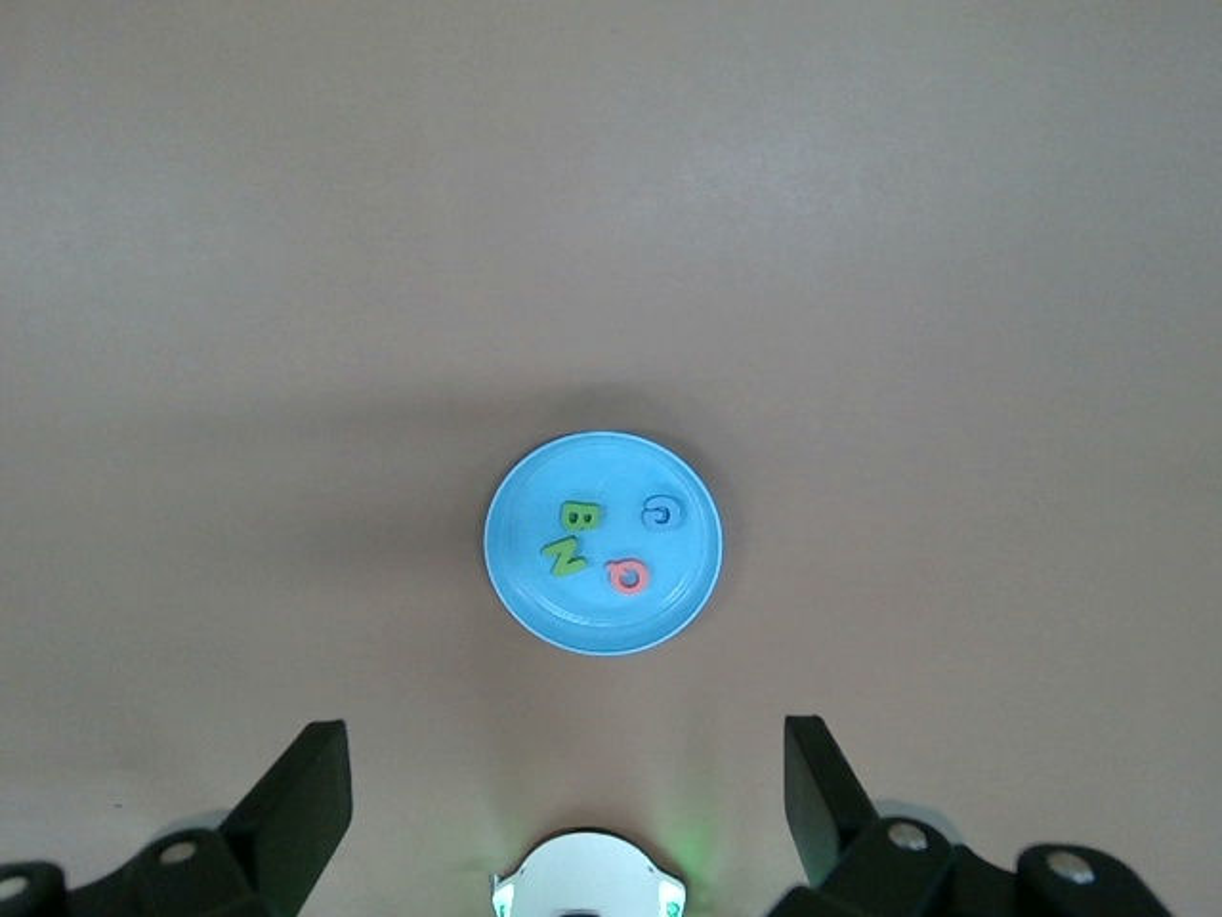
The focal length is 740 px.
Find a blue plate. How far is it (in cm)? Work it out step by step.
Pixel: (604, 526)
Opposite edges: (485, 543), (720, 543)
Span in the image = 720 − 485 = 235 px
True span ≈ 19.6 cm
Depth = focal length × true span ÷ span in the image = 740 × 19.6 ÷ 235 = 61.7 cm
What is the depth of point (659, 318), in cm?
58.9
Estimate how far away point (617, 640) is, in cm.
64.0
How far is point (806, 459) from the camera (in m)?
0.613
